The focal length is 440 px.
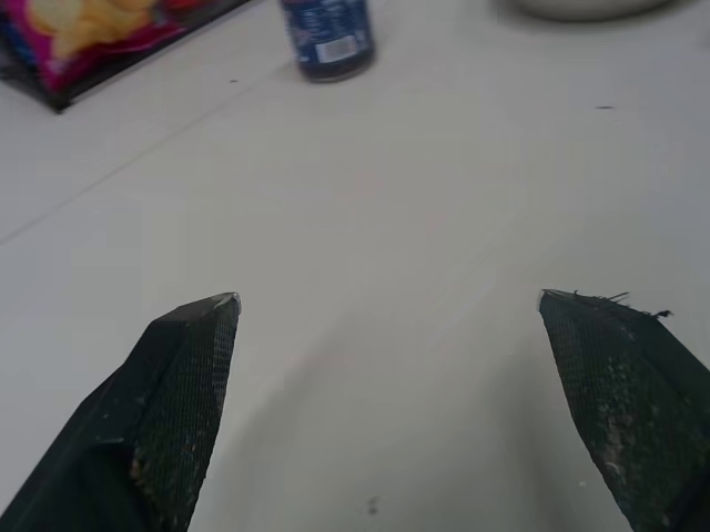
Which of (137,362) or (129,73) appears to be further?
(129,73)

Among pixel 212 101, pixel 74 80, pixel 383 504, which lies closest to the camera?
pixel 383 504

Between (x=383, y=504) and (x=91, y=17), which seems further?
(x=91, y=17)

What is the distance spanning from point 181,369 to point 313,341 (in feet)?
0.303

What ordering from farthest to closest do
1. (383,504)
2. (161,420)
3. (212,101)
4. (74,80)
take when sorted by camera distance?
(74,80) → (212,101) → (383,504) → (161,420)

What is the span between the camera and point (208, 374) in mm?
82

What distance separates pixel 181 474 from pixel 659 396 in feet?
0.240

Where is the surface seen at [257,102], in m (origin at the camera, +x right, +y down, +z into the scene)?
(-0.070, -0.117, 0.313)

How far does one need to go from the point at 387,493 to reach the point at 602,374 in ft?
0.226

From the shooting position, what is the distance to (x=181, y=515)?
69 millimetres

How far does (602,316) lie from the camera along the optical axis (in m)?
0.077

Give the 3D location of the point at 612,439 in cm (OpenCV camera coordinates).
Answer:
(4.4, 3.0, 7.4)

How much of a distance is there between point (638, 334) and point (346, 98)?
25.5 centimetres

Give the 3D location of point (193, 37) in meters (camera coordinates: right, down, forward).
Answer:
(-0.169, -0.239, 0.453)

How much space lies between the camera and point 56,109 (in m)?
0.395

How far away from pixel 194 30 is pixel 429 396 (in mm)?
484

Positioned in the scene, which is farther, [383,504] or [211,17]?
[211,17]

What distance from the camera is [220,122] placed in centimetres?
30.7

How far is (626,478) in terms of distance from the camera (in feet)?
0.233

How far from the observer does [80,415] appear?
0.061 metres

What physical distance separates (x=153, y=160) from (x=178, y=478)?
271 mm

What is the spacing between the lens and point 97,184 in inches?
11.51

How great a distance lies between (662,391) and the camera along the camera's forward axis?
6.2 cm
